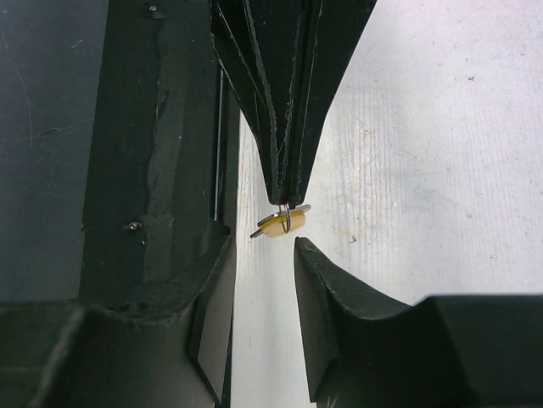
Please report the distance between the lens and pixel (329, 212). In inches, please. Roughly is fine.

About 12 inches from the camera.

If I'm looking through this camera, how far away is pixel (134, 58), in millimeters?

Approximately 360 millimeters.

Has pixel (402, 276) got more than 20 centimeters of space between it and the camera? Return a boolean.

True

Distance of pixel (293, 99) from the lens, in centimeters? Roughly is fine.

About 11 centimeters.

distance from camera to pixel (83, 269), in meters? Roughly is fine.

Around 0.32 meters.

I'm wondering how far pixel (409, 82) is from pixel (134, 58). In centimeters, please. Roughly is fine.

It's about 29 centimeters.

